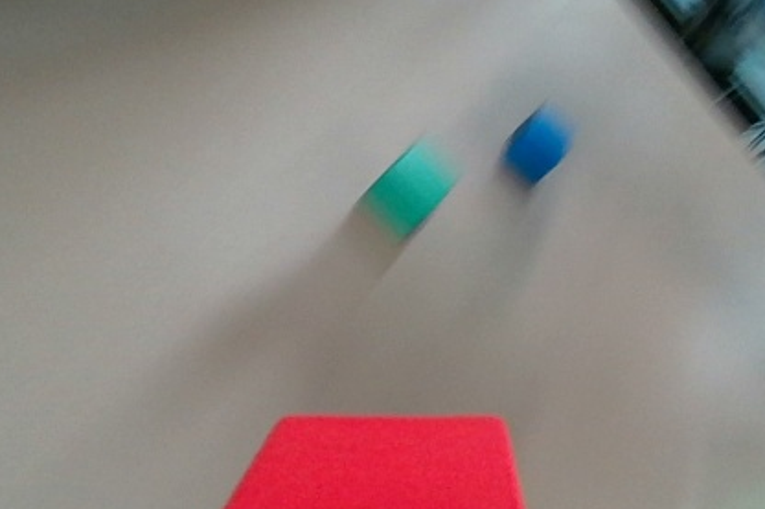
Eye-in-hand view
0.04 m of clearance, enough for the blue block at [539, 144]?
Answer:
no
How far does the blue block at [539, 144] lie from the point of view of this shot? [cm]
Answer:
75.2 cm
